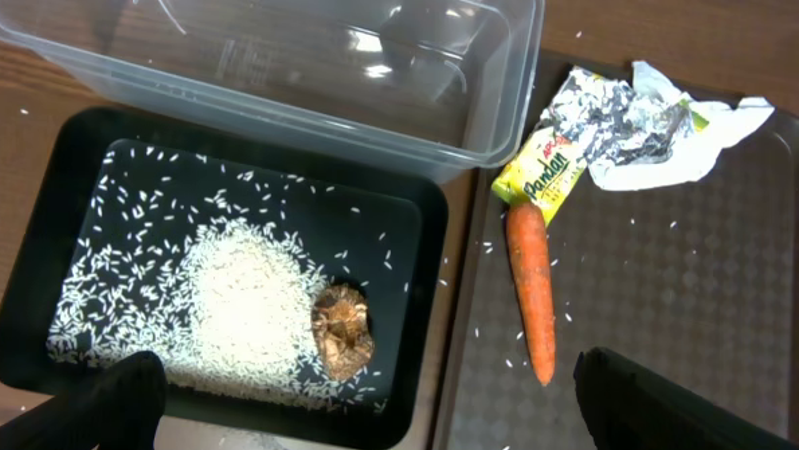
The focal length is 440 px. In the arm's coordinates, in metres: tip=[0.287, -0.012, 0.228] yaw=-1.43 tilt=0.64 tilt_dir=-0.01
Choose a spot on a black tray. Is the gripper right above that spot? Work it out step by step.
Black tray: pixel (32, 266)
Spot straight below the gripper: (336, 318)
Offset right in the image ≈ -0.202 m
Offset up in the image ≈ 0.032 m
Image right, in the arm's axes = (cos(yaw), sin(yaw)) = (cos(-1.43), sin(-1.43)) = (0.140, -0.990)
Image up, in the arm's axes = (-sin(yaw), cos(yaw)) = (0.990, 0.140)
Move = offset right · image right + offset up · image up = -0.202 · (0.140, -0.990) + 0.032 · (0.990, 0.140) = (0.003, 0.204) m
Goal = tip + move = (0.287, -0.012) + (0.003, 0.204) = (0.290, 0.192) m
Distance to move = √(0.003² + 0.204²) = 0.204 m
Lined up (within 0.02 m)? 0.204 ≥ 0.02, so no
